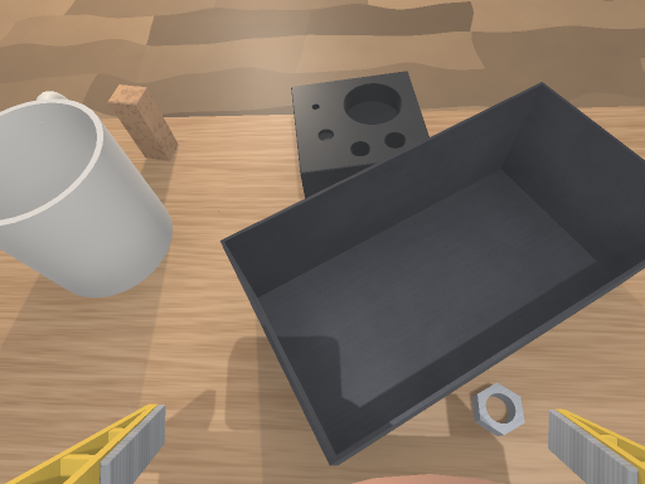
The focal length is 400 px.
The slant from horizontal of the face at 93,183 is 90°.
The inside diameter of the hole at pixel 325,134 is 0.9 cm.
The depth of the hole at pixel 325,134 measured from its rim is 0.3 cm.
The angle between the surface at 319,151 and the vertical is 90°.
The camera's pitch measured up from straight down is 29°.
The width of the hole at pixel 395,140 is 1.2 cm.
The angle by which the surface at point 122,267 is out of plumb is 0°.
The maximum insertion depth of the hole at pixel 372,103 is 1.4 cm.
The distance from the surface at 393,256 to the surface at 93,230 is 15.8 cm.
